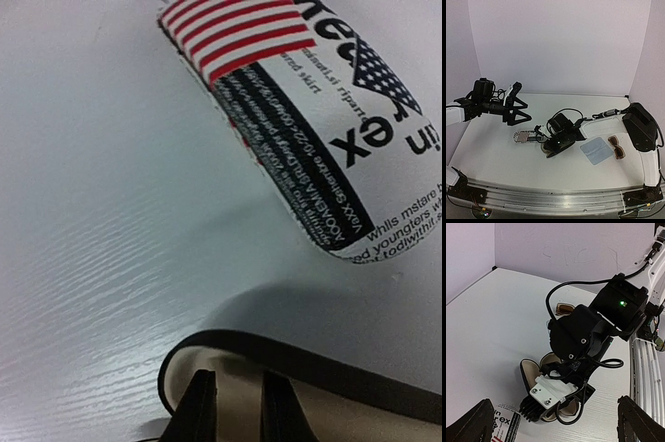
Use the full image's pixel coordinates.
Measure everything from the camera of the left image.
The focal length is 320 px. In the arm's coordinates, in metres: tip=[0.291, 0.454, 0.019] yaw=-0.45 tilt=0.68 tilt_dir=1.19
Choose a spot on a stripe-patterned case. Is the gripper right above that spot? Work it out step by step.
Stripe-patterned case: pixel (313, 120)
Spot straight below the gripper: (230, 379)
Error right in the picture ≈ 0.029 m
Error up in the picture ≈ 0.081 m
Picture right, in the arm's axes = (cos(yaw), sin(yaw)) = (cos(-0.45), sin(-0.45)) = (0.900, -0.435)
Picture up, in the arm's axes = (-sin(yaw), cos(yaw)) = (0.435, 0.900)
Move = error right · picture right + error up · picture up = 0.029 · (0.900, -0.435) + 0.081 · (0.435, 0.900) = (0.061, 0.060) m
New position = tip + move = (0.291, 0.454) + (0.061, 0.060) = (0.352, 0.514) m
Distance to move = √(0.061² + 0.060²) = 0.086 m
Lined up (within 0.02 m)? 0.086 ≥ 0.02, so no
